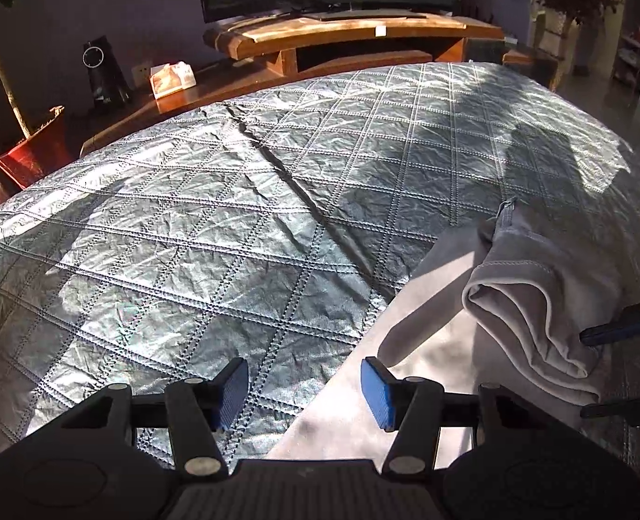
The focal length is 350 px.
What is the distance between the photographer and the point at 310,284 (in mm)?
230

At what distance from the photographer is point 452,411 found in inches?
3.35

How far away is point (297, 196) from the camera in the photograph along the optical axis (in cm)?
28.6

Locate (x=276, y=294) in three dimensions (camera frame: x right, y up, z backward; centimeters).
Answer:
(-2.8, -2.2, -22.5)

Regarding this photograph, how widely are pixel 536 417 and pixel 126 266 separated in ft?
0.912

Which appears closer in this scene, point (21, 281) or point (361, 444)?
point (361, 444)

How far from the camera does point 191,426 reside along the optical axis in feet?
0.233

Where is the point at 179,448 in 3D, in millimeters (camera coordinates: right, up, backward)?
(-30, -40, -62)

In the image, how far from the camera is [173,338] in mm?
204

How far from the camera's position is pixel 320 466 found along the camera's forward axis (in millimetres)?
58

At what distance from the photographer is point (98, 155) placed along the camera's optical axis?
0.369m

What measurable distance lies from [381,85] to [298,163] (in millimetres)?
239

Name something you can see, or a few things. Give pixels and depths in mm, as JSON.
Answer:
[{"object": "garment", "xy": [525, 303], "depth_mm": 166}, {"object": "black speaker", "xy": [104, 77], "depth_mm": 767}, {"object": "tissue box", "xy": [171, 79], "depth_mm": 846}, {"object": "wooden TV stand", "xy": [353, 37], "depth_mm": 884}, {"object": "red plant pot", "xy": [34, 154], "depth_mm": 621}]

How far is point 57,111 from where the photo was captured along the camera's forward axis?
27.09 inches

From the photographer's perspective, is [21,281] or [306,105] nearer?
[21,281]

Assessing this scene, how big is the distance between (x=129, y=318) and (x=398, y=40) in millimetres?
1276

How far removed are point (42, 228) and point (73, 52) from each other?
0.842m

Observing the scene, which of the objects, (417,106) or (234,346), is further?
(417,106)
